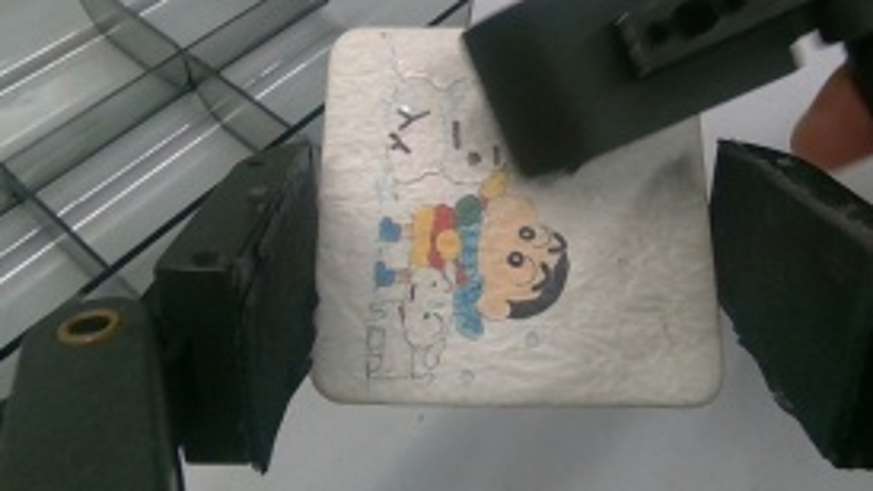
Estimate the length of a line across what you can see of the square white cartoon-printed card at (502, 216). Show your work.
True size ≈ 5.0 cm
Edges: (320, 216), (705, 216)
Apparent size = 705 - 320 = 385 px
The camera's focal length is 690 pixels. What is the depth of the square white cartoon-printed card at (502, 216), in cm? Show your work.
Distance = focal length * true size / apparent size = 690 * 5.0 / 385 = 9.0 cm
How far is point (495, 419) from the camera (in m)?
0.173
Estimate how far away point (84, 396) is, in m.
0.055
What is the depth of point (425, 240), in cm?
8.9
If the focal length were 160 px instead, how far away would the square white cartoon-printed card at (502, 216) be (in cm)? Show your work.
Distance = focal length * true size / apparent size = 160 * 5.0 / 385 = 2.1 cm
